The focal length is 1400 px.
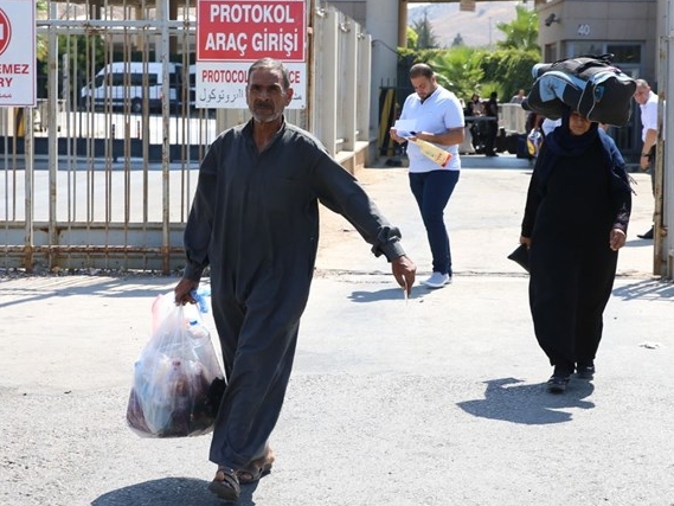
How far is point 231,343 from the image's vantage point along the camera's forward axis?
19.3 ft

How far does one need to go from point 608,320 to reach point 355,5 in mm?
26940

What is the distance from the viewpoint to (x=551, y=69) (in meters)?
8.26

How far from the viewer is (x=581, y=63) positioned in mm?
8245

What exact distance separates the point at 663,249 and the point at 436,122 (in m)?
2.31

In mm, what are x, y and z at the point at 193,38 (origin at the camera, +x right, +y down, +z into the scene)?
(-1361, -2035, 13240)

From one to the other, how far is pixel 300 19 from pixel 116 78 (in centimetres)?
2083

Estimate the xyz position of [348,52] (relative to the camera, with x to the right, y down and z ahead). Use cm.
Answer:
(21, -353, 2460)

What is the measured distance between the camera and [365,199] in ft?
19.3

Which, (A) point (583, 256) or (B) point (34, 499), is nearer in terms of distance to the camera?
(B) point (34, 499)

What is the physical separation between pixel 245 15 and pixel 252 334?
21.8ft

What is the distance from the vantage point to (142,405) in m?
5.80

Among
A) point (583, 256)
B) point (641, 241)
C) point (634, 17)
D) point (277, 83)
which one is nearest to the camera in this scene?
point (277, 83)

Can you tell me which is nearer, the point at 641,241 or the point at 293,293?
the point at 293,293

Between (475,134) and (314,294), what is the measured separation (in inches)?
908

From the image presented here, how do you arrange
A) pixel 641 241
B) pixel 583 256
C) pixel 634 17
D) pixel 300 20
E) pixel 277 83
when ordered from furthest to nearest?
pixel 634 17, pixel 641 241, pixel 300 20, pixel 583 256, pixel 277 83

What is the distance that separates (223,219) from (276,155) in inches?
13.6

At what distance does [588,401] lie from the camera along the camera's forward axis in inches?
301

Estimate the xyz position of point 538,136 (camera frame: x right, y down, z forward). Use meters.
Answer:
(2.26, -1.30, 15.71)

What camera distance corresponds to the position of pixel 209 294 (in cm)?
642

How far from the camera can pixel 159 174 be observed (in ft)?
74.4

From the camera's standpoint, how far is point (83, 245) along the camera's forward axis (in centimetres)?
1226

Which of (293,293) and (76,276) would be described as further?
(76,276)
